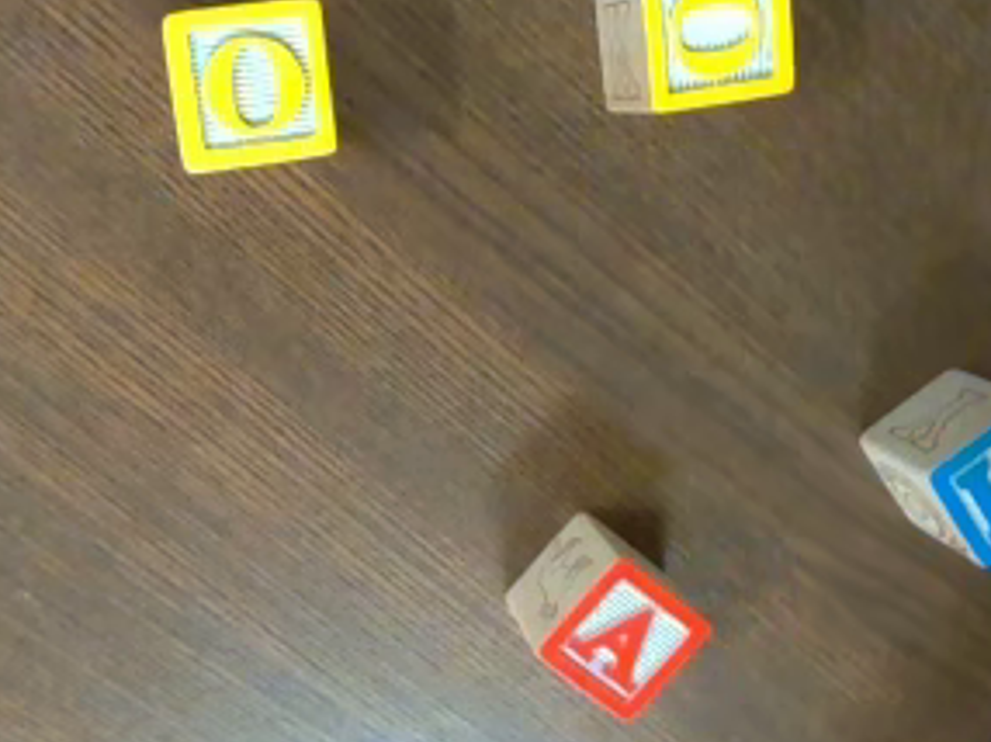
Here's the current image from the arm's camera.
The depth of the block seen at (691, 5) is 8.7 in.
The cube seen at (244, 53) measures 1.2 in across.
